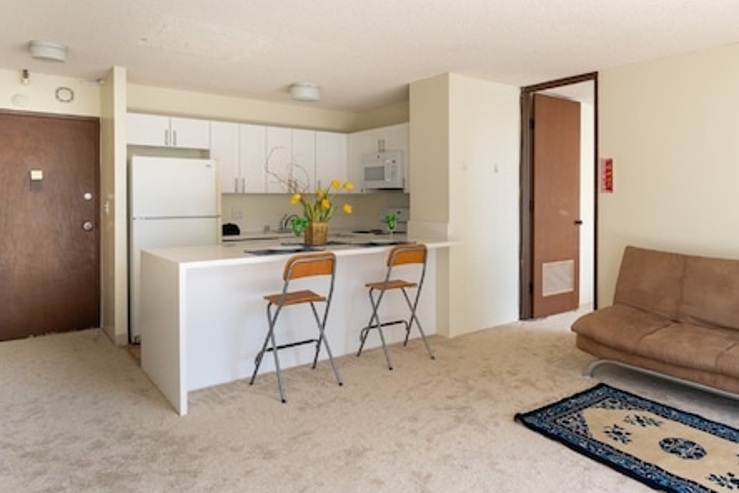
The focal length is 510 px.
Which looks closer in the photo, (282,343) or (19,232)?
(282,343)

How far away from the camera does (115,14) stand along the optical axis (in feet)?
10.1

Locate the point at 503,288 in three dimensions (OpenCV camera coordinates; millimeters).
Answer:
(1330, 411, 4907)

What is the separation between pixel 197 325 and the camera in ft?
11.7

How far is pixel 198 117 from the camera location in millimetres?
5374

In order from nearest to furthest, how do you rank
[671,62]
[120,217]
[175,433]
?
1. [175,433]
2. [671,62]
3. [120,217]

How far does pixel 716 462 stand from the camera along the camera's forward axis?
2319 mm

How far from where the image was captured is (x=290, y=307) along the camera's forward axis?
3931 millimetres

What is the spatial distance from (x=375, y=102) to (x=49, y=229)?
3.33m

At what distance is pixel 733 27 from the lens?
283cm

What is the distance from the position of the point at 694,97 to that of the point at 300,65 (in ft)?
10.1

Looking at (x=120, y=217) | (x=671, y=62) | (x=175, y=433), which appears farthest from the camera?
(x=120, y=217)

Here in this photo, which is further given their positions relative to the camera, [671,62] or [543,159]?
[543,159]

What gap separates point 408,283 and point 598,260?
5.56 feet

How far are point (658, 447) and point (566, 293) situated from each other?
2915mm

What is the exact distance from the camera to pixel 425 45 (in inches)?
137

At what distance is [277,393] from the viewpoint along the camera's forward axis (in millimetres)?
3442

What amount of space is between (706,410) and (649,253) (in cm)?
114

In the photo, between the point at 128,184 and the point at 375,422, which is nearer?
the point at 375,422

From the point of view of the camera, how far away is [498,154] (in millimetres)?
4728

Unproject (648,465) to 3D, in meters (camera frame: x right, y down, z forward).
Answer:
(1.31, 1.02, 2.33)

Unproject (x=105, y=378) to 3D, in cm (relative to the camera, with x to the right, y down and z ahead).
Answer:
(-179, 89, 383)

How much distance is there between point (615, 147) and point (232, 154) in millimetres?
3691
